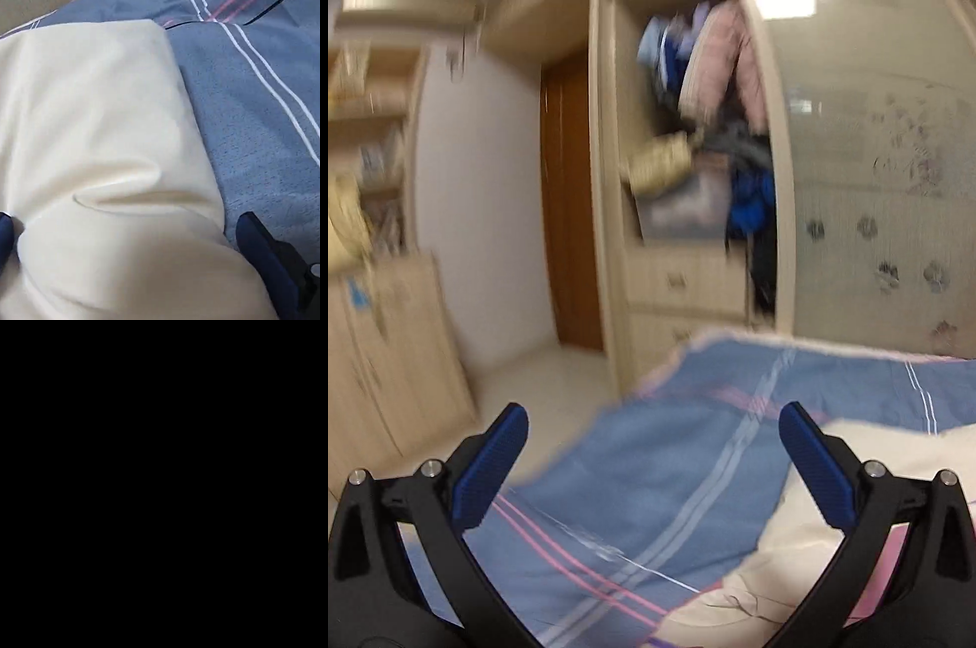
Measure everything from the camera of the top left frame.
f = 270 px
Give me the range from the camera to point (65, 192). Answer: Close to 10.7 centimetres.
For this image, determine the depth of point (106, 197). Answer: Somewhere near 10.4 centimetres.
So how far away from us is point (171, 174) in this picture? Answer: Approximately 11.2 centimetres.
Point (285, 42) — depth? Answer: About 23.2 centimetres from the camera.
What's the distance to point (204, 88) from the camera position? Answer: I'd estimate 19.7 centimetres.
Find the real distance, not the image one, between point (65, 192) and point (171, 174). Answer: 4.5 centimetres or so.
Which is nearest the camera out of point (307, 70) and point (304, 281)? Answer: It looks like point (304, 281) is nearer.
